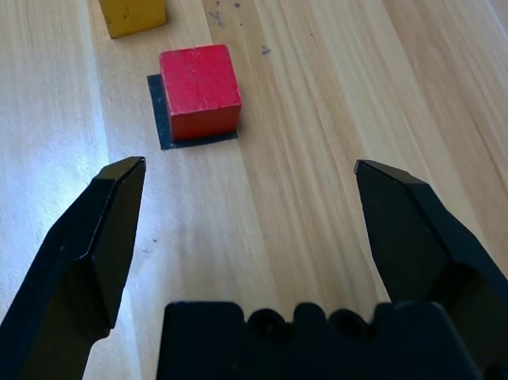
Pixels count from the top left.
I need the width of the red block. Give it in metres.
roughly 0.040 metres

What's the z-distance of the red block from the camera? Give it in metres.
roughly 0.203 metres

